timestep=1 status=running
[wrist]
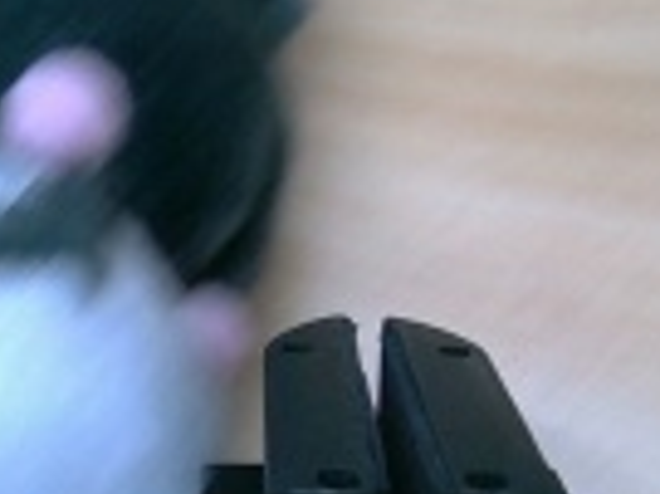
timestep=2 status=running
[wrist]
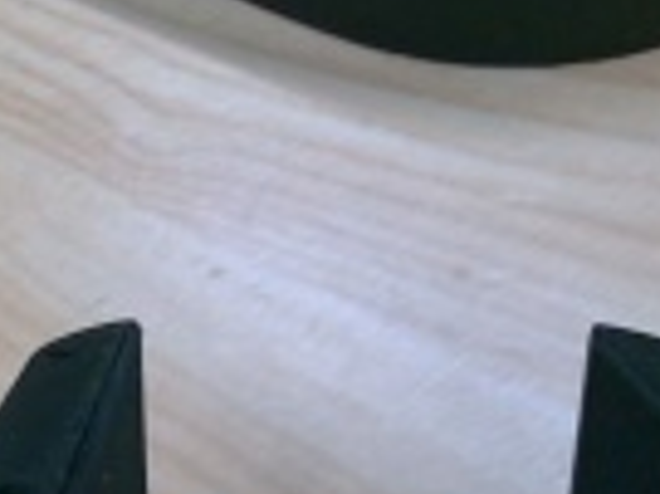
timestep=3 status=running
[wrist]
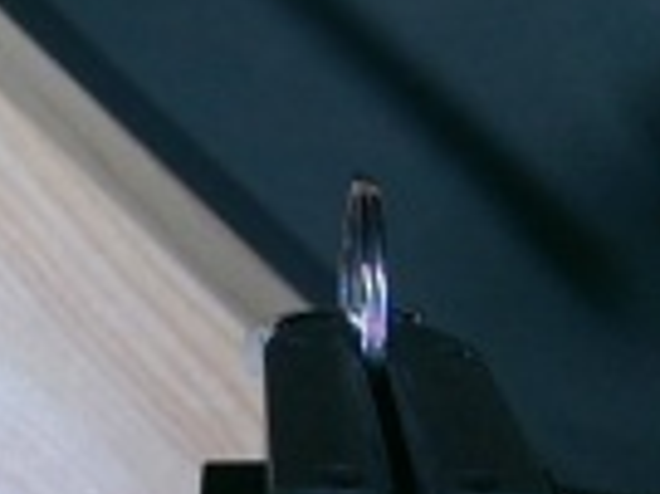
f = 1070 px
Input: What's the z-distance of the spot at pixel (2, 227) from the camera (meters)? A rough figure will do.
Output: 0.26
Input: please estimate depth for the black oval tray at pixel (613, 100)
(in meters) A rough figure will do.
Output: 0.26
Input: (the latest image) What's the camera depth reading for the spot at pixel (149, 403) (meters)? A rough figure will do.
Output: 0.25
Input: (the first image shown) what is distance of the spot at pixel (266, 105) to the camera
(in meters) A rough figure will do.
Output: 0.11
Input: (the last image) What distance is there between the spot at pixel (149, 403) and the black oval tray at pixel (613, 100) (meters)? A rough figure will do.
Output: 0.13
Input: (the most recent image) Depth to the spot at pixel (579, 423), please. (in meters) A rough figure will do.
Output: 0.25
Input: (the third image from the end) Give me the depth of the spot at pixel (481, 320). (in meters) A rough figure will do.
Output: 0.13
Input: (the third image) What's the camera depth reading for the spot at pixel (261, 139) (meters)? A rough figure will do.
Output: 0.26
